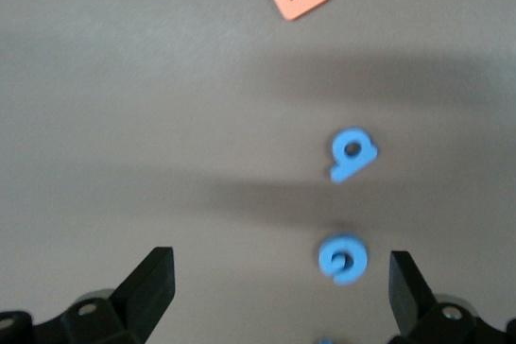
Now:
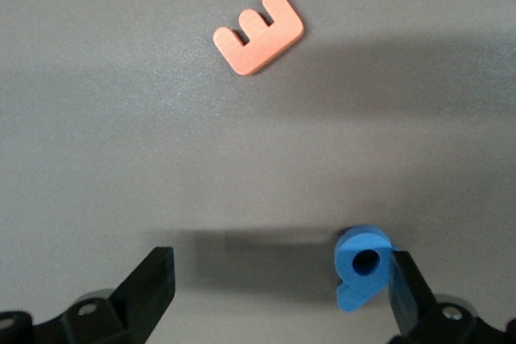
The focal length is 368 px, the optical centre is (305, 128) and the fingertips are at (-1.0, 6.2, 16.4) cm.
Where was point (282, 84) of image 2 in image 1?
[311, 29]
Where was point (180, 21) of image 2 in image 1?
out of view
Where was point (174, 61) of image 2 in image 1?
[241, 5]
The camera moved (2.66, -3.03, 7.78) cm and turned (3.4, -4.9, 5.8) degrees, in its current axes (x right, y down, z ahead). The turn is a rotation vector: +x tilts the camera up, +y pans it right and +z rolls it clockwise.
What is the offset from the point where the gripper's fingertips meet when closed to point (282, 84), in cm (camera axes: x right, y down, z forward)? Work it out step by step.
Match in image 1: (311, 29)
Lens distortion: small
Corrected for the turn = (311, 29) rotated by (-3.4, 4.9, -5.8) degrees = (333, 50)
Disparity in x = 333 − 282 = 51 px
Pixels from centre = 333 − 305 = 28 px
Depth = (focal length × move right − pixels from centre × move ahead) / disparity = (368 × 2.66 − 28 × 7.78) / 51 = (978.88 − 217.84) / 51 = 761.04 / 51 = 14.9 cm
Right of the camera = (x − centre x) × depth / focal length = (282 − 305) × 14.9 / 368 = -0.9 cm
Down from the camera = (y − centre y) × depth / focal length = (84 − 128) × 14.9 / 368 = -1.8 cm
Offset = (right, down, depth) − fingertips = (-0.9, -1.8, 14.9) − (-1.0, 6.2, 16.4) = (0.1, -8.0, -1.5) cm
Would the fingertips close on that exact spot? no
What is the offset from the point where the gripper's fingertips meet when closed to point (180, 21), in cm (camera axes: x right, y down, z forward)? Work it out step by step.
Match in image 1: out of view, so can't triangulate
Depth ≈ 14.5 cm
Right of the camera = (x − centre x) × depth / focal length = (180 − 305) × 14.5 / 368 = -4.9 cm
Down from the camera = (y − centre y) × depth / focal length = (21 − 128) × 14.5 / 368 = -4.2 cm
Offset = (right, down, depth) − fingertips = (-4.9, -4.2, 14.5) − (-1.0, 6.2, 16.4) = (-3.9, -10.4, -1.9) cm
Would the fingertips close on that exact spot? no
